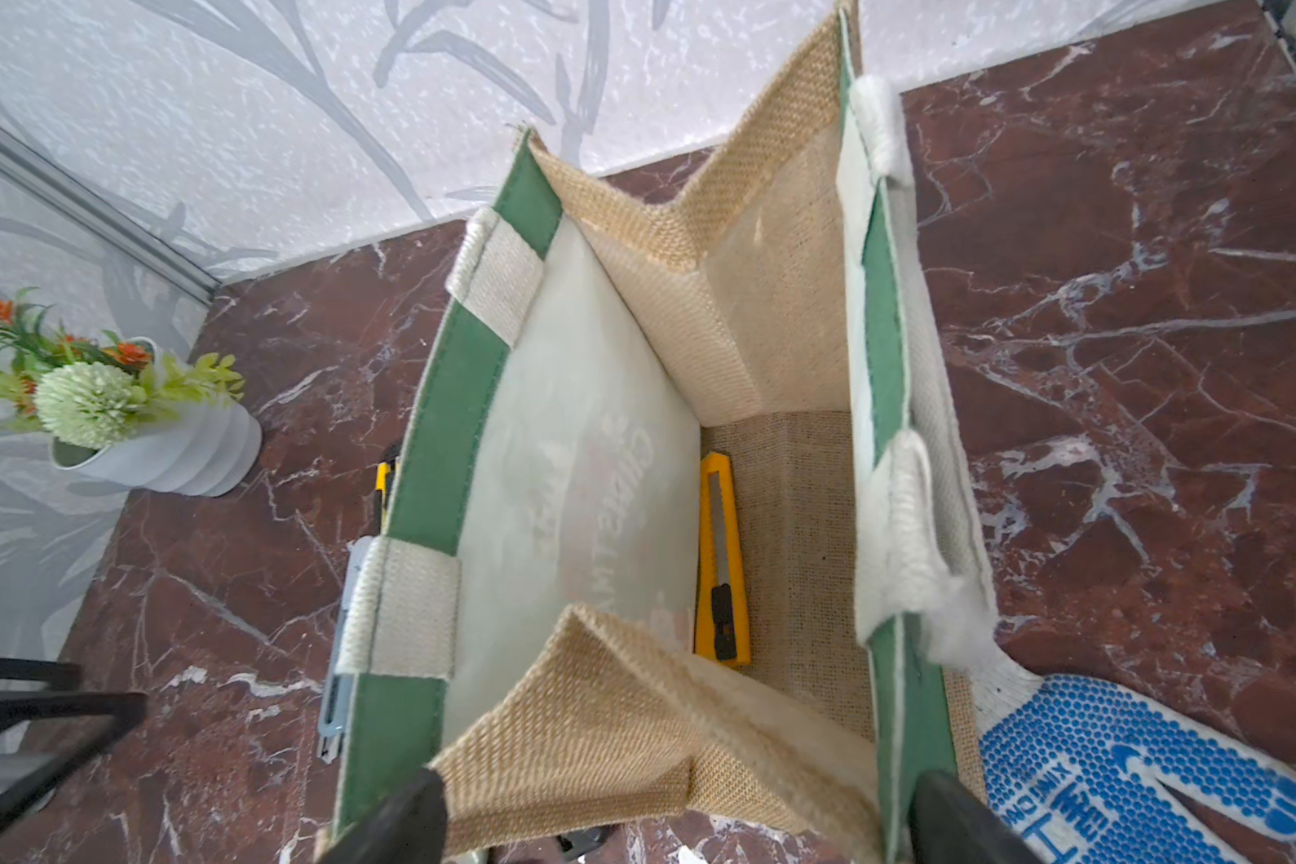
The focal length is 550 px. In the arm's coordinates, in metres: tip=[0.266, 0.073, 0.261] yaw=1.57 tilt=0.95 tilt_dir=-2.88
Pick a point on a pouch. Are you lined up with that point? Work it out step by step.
Pouch: at (790, 265)
Spot straight below the gripper: (824, 770)
Error right in the picture ≈ 0.023 m, after correcting for the viewing angle (in raw pixels, the point is left of the landing spot)
Error up in the picture ≈ 0.186 m
Picture right, in the arm's axes = (cos(yaw), sin(yaw)) = (cos(1.57), sin(1.57)) = (0.001, 1.000)
Picture up, in the arm's axes = (-sin(yaw), cos(yaw)) = (-1.000, 0.001)
Move = error right × picture right + error up × picture up = 0.023 × (0.001, 1.000) + 0.186 × (-1.000, 0.001) = (-0.186, 0.023) m
Target = tip + move = (0.266, 0.073) + (-0.186, 0.023) = (0.080, 0.096) m
Distance to move = √((-0.186)² + 0.023²) = 0.187 m
Lined up (within 0.02 m)? 0.187 ≥ 0.02, so no
